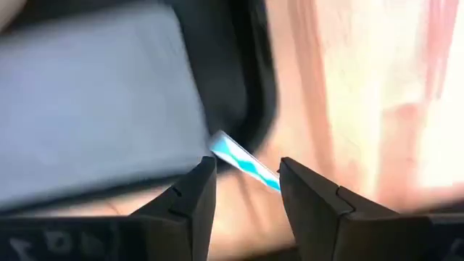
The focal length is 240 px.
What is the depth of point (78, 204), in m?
0.25
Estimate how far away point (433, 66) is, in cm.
20.5
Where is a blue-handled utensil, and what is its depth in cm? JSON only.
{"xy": [243, 167], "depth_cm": 23.6}
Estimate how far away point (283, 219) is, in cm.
31.2
